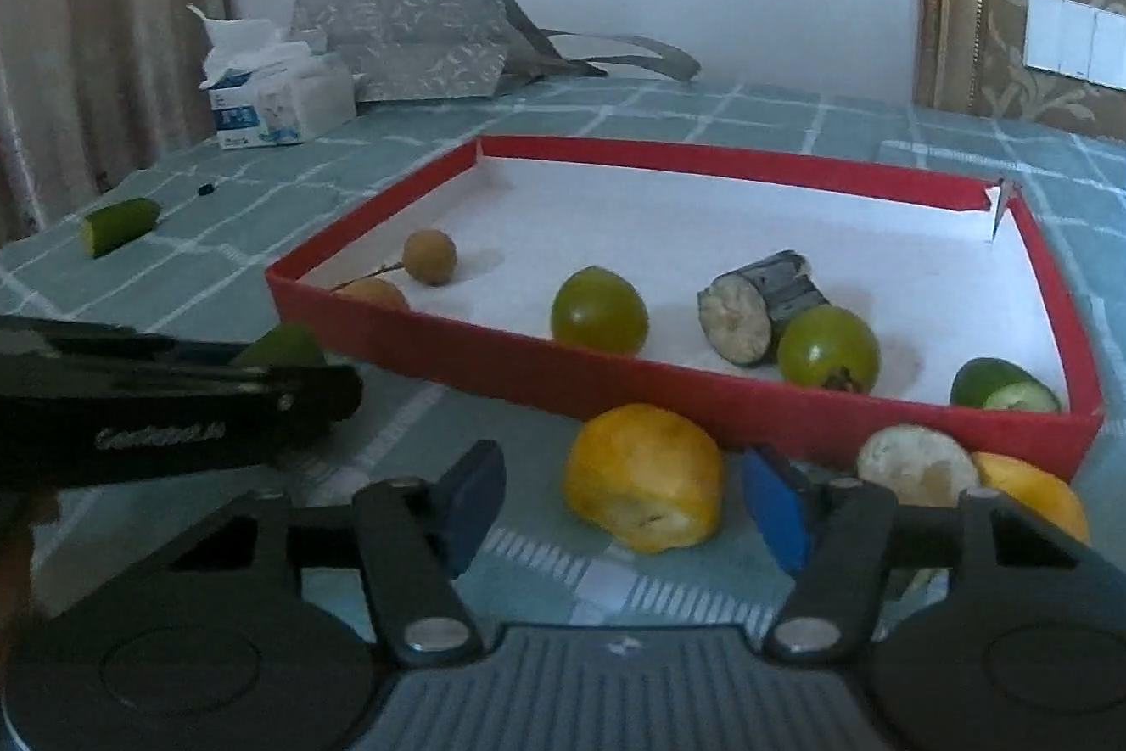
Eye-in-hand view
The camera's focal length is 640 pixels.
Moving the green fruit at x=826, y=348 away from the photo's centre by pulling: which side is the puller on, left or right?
right
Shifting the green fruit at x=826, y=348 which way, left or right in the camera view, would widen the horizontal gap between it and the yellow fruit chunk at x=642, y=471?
right
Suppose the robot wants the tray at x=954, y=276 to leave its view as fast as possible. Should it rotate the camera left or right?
left
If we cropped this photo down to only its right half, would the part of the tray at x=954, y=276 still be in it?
yes
